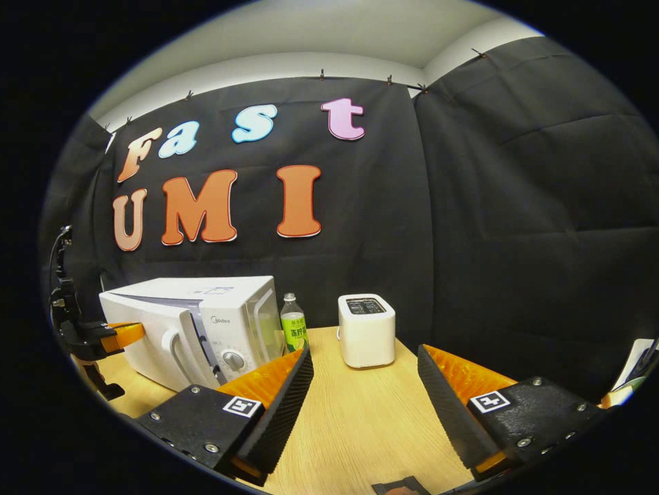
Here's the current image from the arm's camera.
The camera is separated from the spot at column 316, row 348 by 592 mm.
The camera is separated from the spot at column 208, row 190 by 767 mm.
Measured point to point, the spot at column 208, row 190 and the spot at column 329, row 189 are 496 mm apart.
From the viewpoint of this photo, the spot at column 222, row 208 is 780 mm away.
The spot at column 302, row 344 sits 525 mm from the camera.
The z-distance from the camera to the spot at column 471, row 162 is 661 mm.
